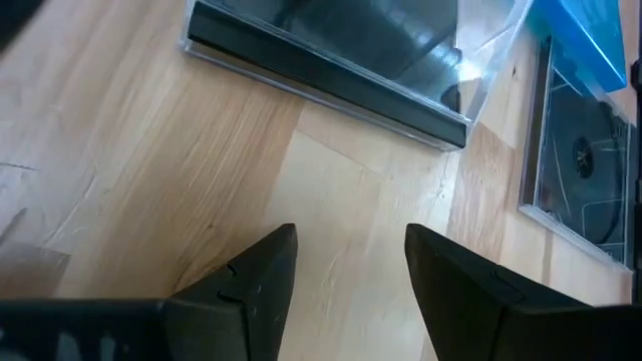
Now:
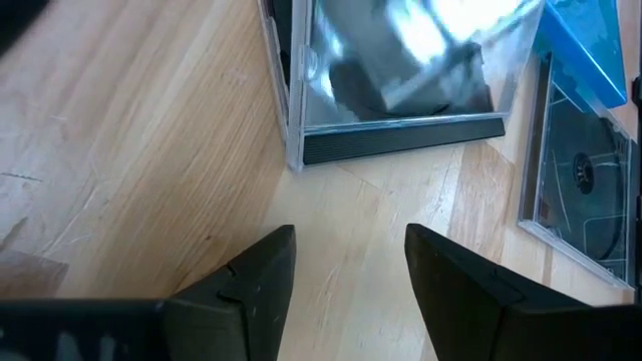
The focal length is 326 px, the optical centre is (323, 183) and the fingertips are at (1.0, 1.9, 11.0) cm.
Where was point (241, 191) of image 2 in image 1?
[243, 179]
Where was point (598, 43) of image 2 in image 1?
[598, 25]
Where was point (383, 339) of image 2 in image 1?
[386, 324]
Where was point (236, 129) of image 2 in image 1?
[235, 116]
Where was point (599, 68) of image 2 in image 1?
[599, 50]
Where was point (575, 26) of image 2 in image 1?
[575, 6]
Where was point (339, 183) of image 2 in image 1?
[340, 168]
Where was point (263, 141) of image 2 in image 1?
[263, 128]
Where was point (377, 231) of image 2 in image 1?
[379, 216]
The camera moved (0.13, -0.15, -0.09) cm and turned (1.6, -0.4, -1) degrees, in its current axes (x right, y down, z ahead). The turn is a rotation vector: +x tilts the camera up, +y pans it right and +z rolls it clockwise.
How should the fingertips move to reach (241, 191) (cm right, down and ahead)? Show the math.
Same point in image 1: (243, 179)
Lens distortion: small
With the camera's turn undone = (243, 179) rotated by (-1.6, 0.4, 1) degrees = (245, 187)
Disparity in x = 245 - 241 = 4 px, too small to triangulate
Estimated depth: about 10.4 cm
Right of the camera = (x - centre x) * depth / focal length = (241 - 323) * 10.4 / 326 = -2.6 cm
Down from the camera = (y - centre y) * depth / focal length = (191 - 183) * 10.4 / 326 = 0.3 cm
Offset = (right, down, depth) - fingertips = (-2.6, 0.3, 10.4) - (1.0, 1.9, 11.0) = (-3.6, -1.6, -0.6) cm
Between the fingers? maybe
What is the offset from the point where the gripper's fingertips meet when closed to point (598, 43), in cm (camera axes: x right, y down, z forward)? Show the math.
Same point in image 1: (598, 25)
Lens distortion: small
With the camera's turn undone = (598, 25) rotated by (-1.6, 0.4, 1) degrees = (601, 40)
Disparity in x = 601 - 598 = 3 px, too small to triangulate
Estimated depth: about 22.9 cm
Right of the camera: about 19.6 cm
Down from the camera: about -10.0 cm
Offset = (right, down, depth) - fingertips = (19.6, -10.0, 22.9) - (1.0, 1.9, 11.0) = (18.6, -11.9, 11.9) cm
Between the fingers? no
